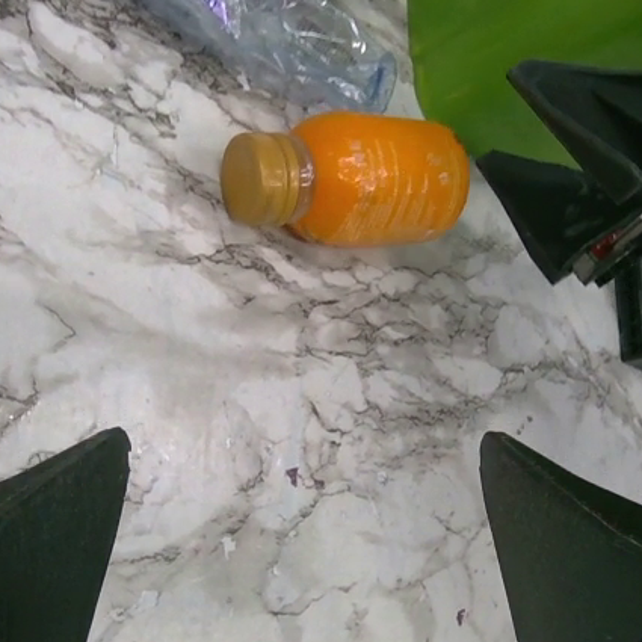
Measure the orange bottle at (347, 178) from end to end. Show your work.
Actual span: about 12.3 cm
Edge pixels: (222, 165), (466, 192)
Span in pixels = sqrt((466 - 222)^2 + (192 - 165)^2) = 245 px
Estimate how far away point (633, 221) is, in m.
0.274
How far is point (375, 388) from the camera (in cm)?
32.8
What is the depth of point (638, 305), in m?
0.564
